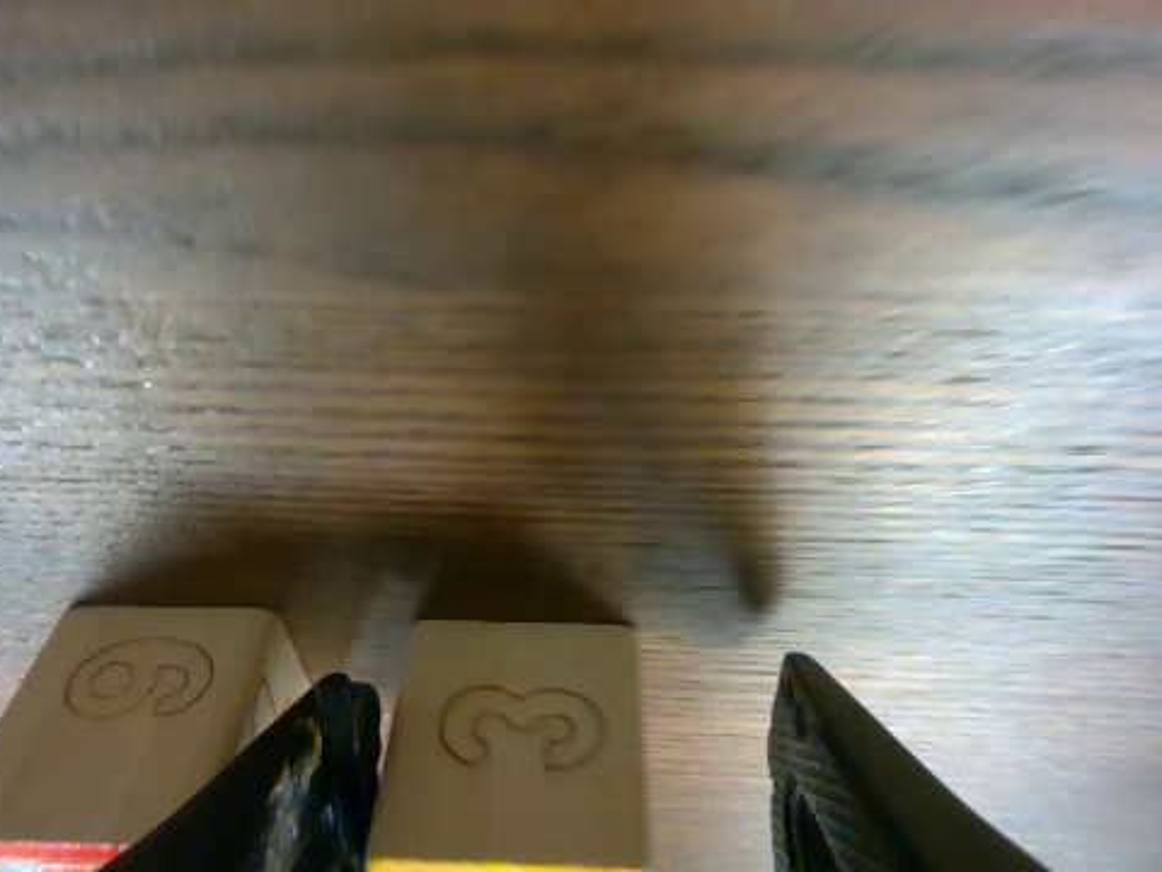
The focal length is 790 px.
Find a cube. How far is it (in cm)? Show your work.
Location: (509, 795)
Edge pixels: (390, 746), (640, 746)
Size in the image = 640 - 390 = 250 px
Real size ≈ 2.8 cm
Depth = focal length · real size / size in the image = 790 · 2.8 / 250 = 8.8 cm
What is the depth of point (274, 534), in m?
0.09
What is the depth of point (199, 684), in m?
0.09
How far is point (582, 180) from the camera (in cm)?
6.2
